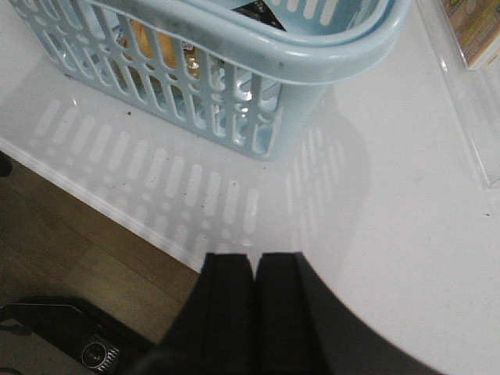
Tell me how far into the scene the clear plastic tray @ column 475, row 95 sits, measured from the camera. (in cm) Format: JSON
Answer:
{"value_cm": 42.6}
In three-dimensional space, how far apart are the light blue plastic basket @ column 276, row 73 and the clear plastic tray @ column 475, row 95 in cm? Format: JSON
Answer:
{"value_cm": 32.9}
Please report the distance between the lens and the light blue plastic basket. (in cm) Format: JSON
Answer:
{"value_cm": 19.8}
